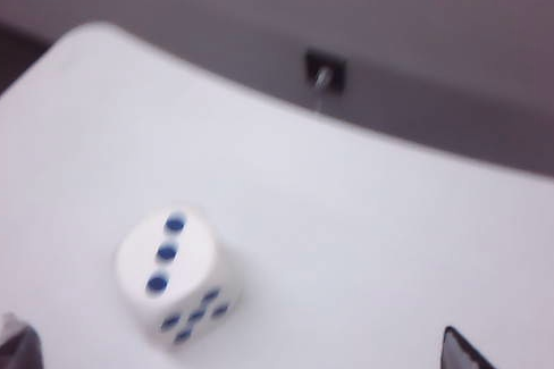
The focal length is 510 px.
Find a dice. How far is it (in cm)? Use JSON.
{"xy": [178, 281], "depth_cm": 39.2}
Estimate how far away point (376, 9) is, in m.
0.885
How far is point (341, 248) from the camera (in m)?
0.489
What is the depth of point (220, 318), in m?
0.451
